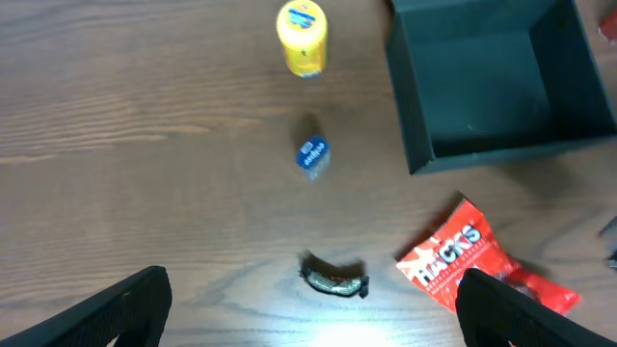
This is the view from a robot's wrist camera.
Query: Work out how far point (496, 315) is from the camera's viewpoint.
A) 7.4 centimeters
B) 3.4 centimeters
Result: A
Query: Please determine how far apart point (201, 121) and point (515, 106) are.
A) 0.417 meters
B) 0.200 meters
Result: A
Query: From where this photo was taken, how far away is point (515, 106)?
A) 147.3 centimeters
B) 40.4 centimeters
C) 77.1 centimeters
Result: B
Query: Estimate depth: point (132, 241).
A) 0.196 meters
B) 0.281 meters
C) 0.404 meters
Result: C
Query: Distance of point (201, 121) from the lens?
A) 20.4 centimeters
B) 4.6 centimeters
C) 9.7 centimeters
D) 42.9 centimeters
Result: D
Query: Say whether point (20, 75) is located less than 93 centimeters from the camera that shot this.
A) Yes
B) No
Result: A
